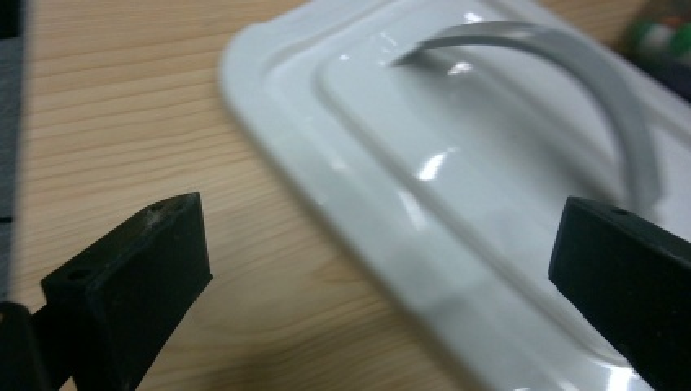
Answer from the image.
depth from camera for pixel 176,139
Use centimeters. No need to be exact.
~15 centimeters.
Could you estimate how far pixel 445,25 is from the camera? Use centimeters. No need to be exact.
~19 centimeters.
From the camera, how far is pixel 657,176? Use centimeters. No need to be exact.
~15 centimeters.
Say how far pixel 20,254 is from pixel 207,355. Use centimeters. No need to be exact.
~8 centimeters.
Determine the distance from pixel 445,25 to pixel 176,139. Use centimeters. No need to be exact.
~15 centimeters.
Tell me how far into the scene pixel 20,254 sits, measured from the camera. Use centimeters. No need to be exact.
~13 centimeters.
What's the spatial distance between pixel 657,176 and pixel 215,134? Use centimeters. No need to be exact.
~19 centimeters.
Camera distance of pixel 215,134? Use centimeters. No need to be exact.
~15 centimeters.
